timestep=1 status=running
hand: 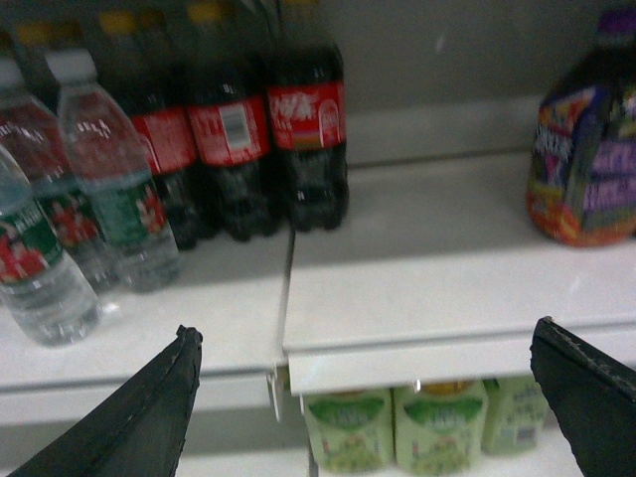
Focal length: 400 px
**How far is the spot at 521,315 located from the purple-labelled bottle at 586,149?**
0.152 metres.

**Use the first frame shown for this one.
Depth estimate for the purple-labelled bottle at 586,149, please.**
0.334 metres.

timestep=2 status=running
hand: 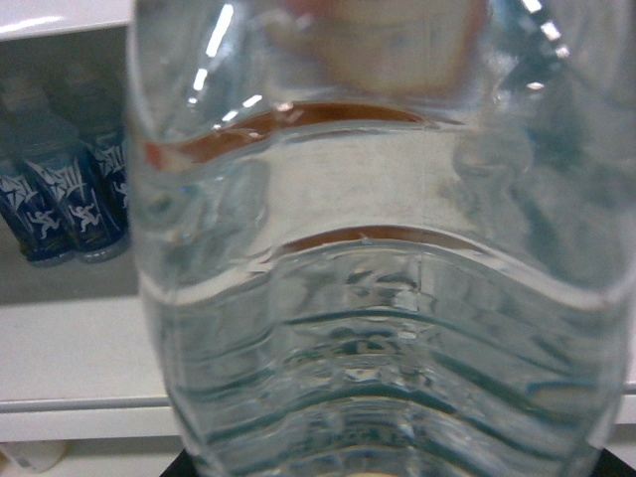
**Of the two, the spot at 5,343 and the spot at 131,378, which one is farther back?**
The spot at 5,343.

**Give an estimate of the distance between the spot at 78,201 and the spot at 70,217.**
0.025 metres.

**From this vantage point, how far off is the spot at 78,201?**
0.474 metres.

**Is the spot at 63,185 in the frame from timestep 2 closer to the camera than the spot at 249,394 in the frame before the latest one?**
No.

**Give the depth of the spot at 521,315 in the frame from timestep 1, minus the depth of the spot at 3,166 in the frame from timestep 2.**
-0.139 metres.

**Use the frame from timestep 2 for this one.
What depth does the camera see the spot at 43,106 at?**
0.436 metres.

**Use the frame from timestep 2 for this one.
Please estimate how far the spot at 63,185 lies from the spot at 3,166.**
0.072 metres.

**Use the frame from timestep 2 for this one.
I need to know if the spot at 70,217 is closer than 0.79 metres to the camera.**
Yes.

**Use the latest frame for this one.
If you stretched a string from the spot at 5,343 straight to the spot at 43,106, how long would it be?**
0.258 metres.

